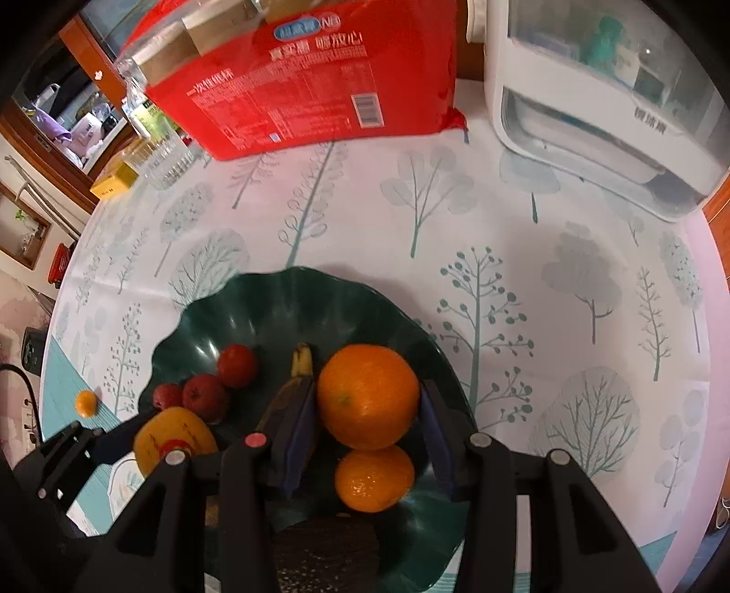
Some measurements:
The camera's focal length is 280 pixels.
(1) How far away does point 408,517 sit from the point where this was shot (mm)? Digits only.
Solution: 119
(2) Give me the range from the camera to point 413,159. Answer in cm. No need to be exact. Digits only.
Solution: 22
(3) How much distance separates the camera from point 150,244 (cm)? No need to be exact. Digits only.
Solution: 26
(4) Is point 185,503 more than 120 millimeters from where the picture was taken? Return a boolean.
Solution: false
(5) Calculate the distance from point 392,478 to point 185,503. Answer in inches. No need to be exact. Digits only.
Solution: 4
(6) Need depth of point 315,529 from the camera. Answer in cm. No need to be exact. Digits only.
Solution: 11
